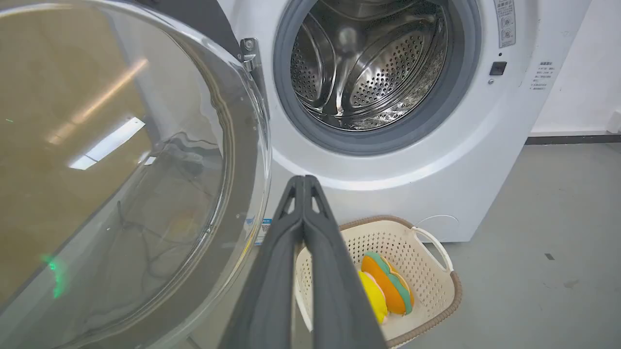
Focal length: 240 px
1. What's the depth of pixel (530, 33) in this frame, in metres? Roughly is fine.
0.34 metres.
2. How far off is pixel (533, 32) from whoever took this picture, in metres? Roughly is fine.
0.34 metres.
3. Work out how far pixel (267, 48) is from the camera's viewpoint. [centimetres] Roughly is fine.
38 centimetres.
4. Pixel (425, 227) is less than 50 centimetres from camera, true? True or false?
False.
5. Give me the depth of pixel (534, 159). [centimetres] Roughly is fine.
95 centimetres.
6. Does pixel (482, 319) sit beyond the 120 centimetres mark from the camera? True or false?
False.
